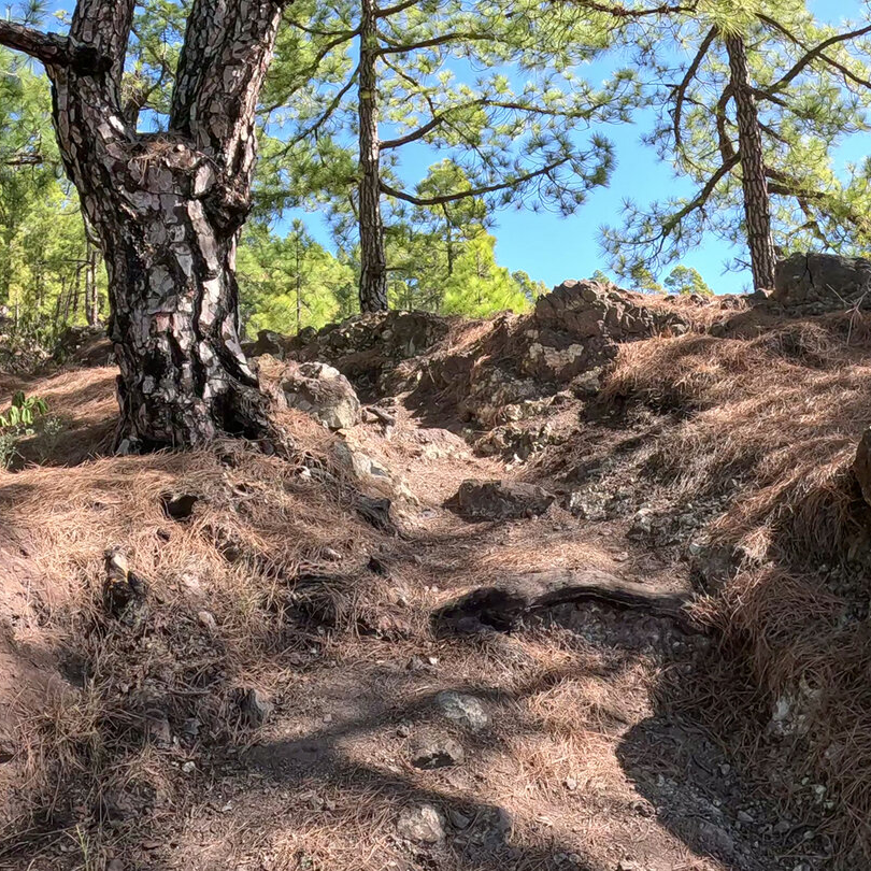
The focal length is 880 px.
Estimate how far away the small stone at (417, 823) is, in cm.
229.1
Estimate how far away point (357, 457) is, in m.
4.11
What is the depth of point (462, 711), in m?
2.71
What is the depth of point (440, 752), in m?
2.53
